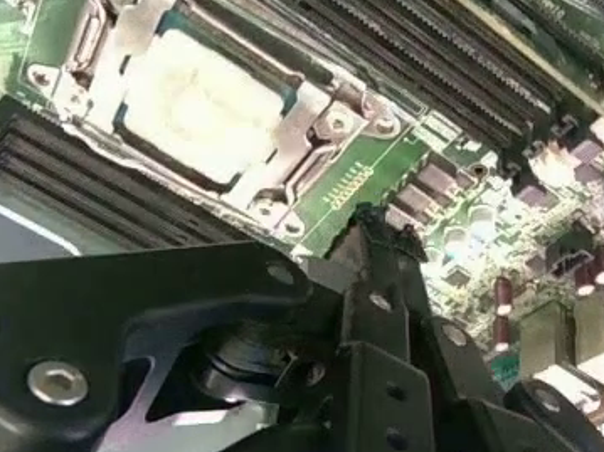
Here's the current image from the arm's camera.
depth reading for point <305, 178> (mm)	216
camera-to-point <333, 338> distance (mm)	113
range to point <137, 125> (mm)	212
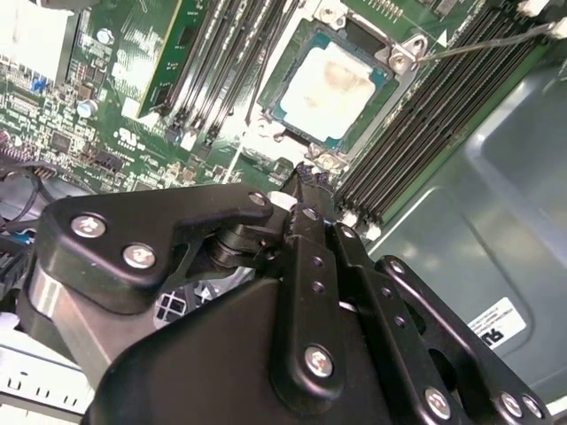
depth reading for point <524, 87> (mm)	197
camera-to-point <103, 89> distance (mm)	206
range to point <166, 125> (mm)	218
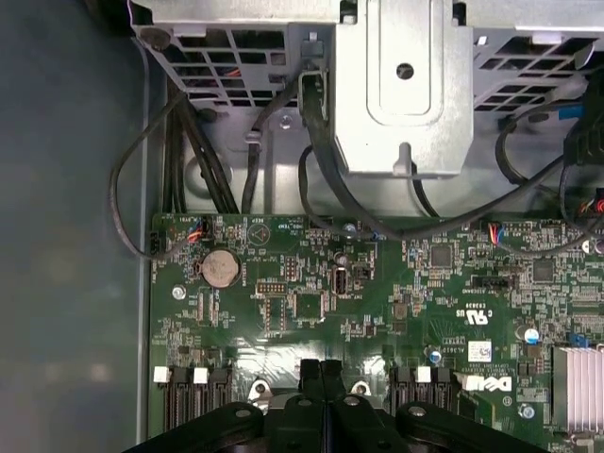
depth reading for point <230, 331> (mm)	208
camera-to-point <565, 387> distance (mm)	198
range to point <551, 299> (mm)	209
